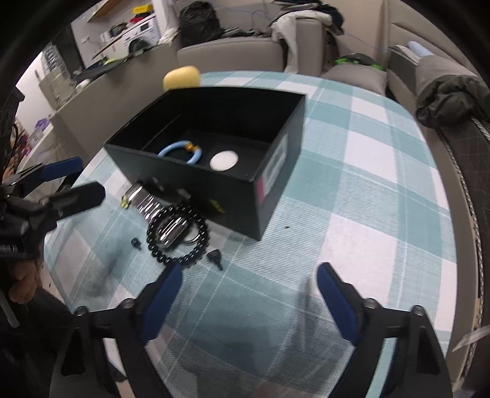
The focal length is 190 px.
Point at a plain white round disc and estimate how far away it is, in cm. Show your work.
Location: (223, 160)
Opposite edges: (209, 165), (237, 156)
Size in pixels = sqrt((237 - 209)^2 + (165 - 156)^2) = 29 px
Physical size ≈ 3.2 cm
Depth = focal length * physical size / size in pixels = 190 * 3.2 / 29 = 21.0 cm
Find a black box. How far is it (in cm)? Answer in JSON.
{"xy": [257, 123], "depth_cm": 19.1}
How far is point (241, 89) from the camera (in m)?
0.162
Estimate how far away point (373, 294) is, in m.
0.117
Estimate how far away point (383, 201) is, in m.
0.159
